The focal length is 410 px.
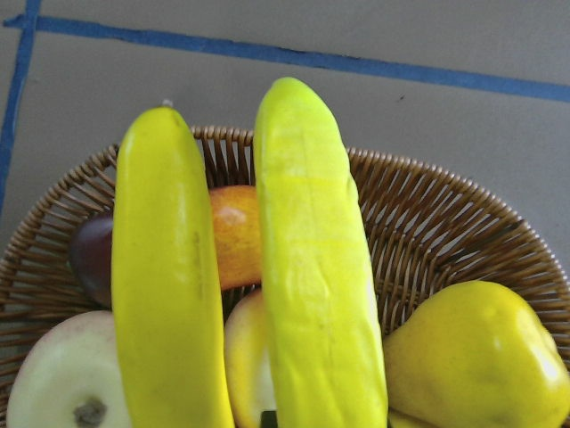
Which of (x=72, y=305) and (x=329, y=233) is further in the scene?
(x=72, y=305)

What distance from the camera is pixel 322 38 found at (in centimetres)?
26.1

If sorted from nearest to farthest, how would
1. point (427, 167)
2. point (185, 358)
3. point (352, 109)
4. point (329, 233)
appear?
1. point (329, 233)
2. point (185, 358)
3. point (427, 167)
4. point (352, 109)

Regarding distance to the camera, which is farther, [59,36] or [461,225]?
[59,36]

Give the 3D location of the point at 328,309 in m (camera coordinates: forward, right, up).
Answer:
(0.119, 0.012, -0.028)

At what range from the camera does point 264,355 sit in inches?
6.82

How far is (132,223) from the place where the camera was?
0.512 feet

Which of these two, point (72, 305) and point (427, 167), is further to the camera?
point (72, 305)

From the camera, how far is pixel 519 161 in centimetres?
25.5

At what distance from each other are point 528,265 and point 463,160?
0.074 metres

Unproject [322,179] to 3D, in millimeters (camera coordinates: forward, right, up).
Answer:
(133, 12, 11)

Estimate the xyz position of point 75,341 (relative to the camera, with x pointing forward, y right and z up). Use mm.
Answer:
(185, -95, -58)

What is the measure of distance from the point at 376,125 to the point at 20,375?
231mm

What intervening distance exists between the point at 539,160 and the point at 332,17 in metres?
0.157

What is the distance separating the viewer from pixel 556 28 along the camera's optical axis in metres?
0.258

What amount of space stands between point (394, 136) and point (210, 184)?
117mm

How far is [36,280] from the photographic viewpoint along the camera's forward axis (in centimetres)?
22.6

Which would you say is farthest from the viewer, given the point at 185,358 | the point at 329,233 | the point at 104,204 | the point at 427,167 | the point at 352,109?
the point at 352,109

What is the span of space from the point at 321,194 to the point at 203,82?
16.4cm

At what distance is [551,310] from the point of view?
0.213 meters

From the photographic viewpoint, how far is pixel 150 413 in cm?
14.8

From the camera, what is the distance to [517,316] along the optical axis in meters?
0.183

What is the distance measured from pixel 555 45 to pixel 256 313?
0.811ft
